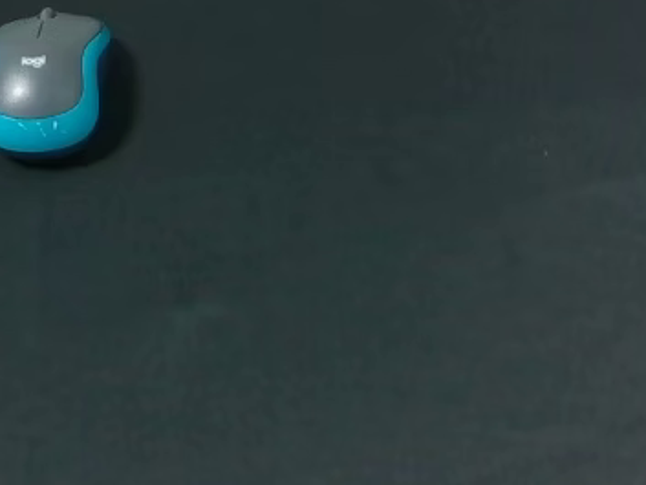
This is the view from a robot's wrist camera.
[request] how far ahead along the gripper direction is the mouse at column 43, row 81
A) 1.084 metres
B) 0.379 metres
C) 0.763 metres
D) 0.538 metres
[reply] B) 0.379 metres
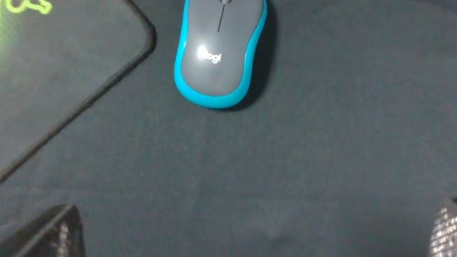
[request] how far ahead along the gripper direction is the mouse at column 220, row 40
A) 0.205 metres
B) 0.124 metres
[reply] A) 0.205 metres
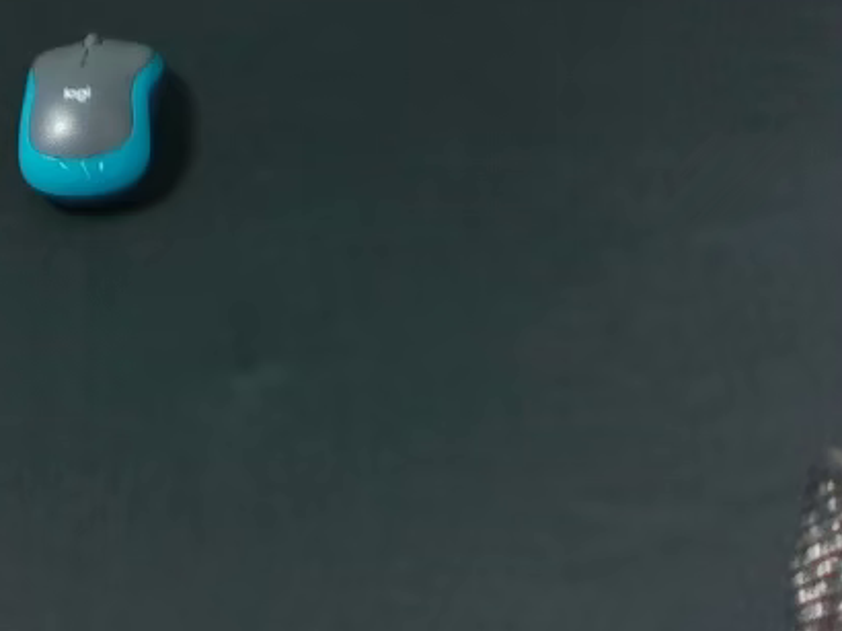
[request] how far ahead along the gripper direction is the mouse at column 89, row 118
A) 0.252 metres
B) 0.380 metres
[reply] B) 0.380 metres
